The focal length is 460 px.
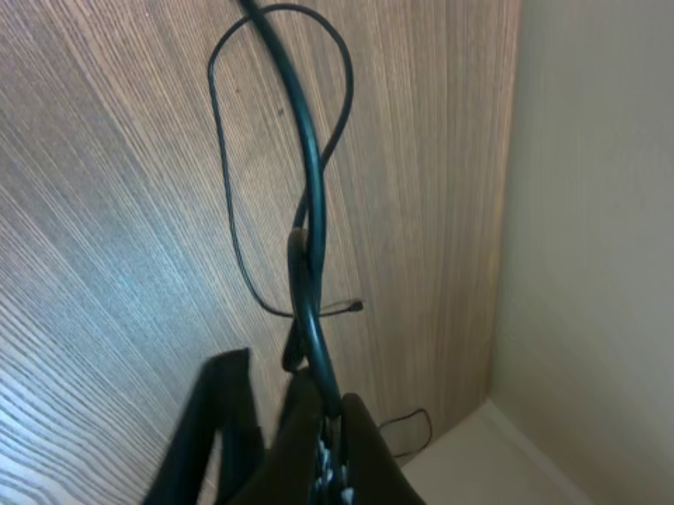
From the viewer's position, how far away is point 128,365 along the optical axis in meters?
0.414

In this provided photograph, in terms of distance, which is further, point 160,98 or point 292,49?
point 292,49

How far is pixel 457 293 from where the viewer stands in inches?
26.13

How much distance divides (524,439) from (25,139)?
97.3 cm

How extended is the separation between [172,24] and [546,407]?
0.817 meters

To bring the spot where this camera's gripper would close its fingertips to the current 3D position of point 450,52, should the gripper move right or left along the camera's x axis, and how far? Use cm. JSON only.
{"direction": "right", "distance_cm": 10.6}

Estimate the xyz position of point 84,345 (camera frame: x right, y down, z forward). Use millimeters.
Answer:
(-211, 78, 379)

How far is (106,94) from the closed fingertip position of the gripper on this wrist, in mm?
280

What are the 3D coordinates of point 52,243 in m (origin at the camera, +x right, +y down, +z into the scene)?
(-0.202, -0.007, 0.320)

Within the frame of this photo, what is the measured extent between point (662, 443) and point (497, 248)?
0.337 meters

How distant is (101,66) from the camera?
28.1 cm

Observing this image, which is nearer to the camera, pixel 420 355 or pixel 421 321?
pixel 421 321

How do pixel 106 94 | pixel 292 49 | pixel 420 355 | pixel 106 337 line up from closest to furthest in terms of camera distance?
1. pixel 106 94
2. pixel 292 49
3. pixel 106 337
4. pixel 420 355

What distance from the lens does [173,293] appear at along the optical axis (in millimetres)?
399

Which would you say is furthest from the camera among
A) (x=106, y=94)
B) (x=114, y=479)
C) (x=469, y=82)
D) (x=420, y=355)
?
(x=420, y=355)

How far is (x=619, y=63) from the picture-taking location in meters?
0.395

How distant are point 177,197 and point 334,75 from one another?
0.160 meters

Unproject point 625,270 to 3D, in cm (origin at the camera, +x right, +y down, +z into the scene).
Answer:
(32.3, 2.0, 50.6)

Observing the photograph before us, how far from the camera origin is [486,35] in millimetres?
433

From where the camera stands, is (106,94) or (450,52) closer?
(106,94)

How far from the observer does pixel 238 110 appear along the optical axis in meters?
0.344

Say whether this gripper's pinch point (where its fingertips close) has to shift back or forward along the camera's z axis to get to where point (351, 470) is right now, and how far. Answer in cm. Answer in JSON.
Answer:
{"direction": "back", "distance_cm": 3.3}

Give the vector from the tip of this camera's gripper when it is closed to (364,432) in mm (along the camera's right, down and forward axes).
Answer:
(6, -5, -22)

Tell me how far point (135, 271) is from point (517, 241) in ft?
1.622

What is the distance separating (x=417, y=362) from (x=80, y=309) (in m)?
0.499

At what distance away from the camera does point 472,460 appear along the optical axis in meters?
0.916

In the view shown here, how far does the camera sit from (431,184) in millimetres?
506
